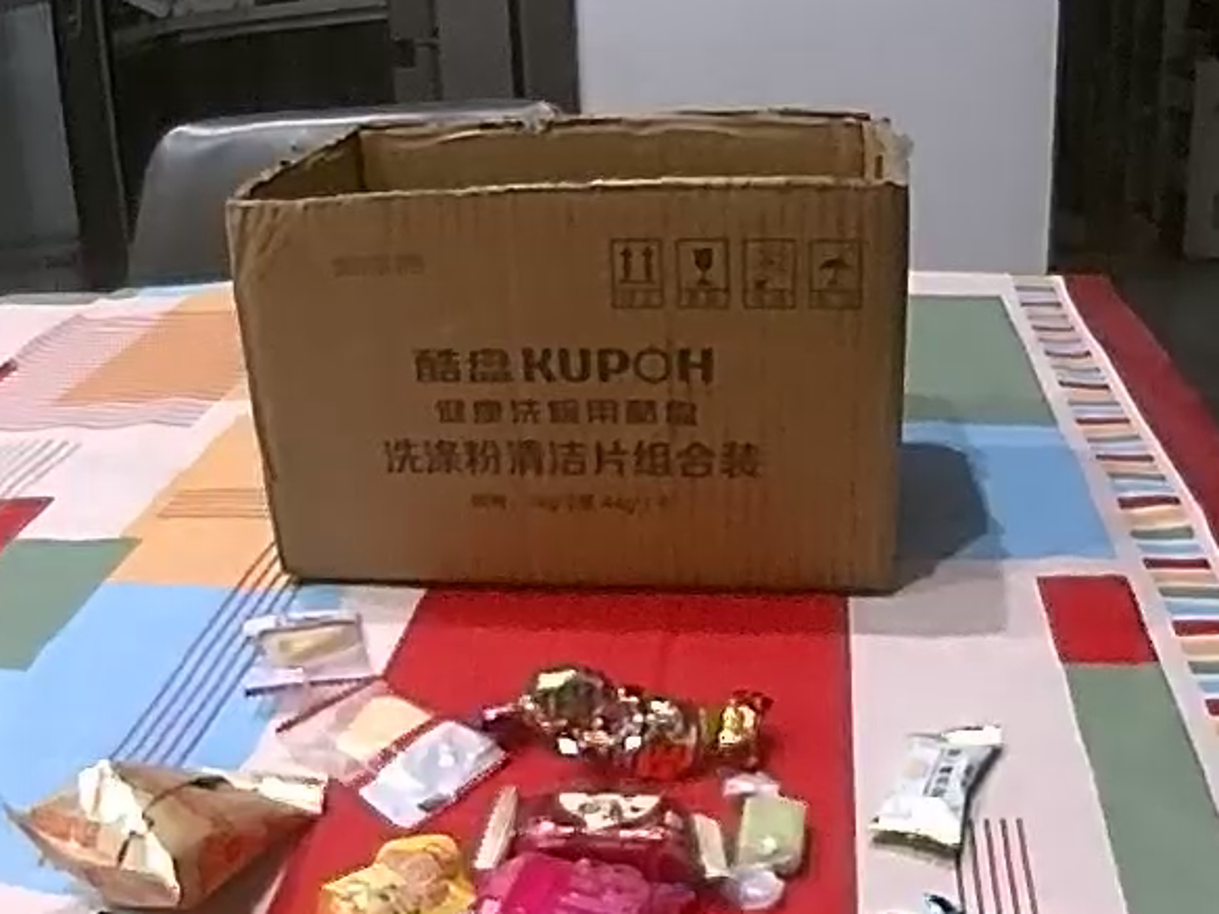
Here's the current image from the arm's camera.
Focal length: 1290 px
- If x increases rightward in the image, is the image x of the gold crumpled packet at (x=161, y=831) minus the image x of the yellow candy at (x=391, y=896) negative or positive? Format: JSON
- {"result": "negative"}
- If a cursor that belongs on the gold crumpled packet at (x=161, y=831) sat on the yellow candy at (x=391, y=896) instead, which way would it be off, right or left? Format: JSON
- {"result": "right"}
